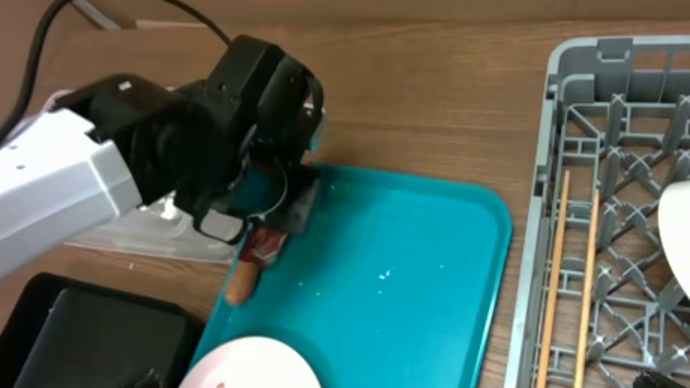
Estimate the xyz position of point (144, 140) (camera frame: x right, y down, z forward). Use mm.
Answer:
(-118, -32, 305)

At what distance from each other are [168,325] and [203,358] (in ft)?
0.27

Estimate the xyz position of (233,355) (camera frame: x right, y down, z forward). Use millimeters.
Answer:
(-118, 173, 526)

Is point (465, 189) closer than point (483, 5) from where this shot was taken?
Yes

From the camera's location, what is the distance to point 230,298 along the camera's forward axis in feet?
1.80

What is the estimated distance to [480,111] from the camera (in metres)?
0.56

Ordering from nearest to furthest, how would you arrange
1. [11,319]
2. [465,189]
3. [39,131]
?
[39,131]
[465,189]
[11,319]

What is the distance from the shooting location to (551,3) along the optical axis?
0.56 metres

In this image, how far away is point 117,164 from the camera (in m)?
0.29

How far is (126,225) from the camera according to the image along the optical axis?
0.69 metres

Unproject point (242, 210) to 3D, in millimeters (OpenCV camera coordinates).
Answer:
(-86, 15, 427)

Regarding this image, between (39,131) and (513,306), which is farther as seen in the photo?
(513,306)

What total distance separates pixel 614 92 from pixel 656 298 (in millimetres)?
209

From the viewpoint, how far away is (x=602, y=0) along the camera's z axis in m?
0.53

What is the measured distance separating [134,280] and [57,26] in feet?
1.98

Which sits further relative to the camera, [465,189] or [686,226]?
[465,189]

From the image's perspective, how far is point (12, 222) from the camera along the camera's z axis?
0.893 feet

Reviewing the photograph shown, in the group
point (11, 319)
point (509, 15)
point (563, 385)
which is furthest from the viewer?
point (11, 319)

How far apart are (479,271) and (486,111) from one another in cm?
19.5

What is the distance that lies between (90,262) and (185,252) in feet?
0.53

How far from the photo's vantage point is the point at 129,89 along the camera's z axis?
0.32 meters

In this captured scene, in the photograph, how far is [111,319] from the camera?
2.069 ft

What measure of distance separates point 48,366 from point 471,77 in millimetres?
638
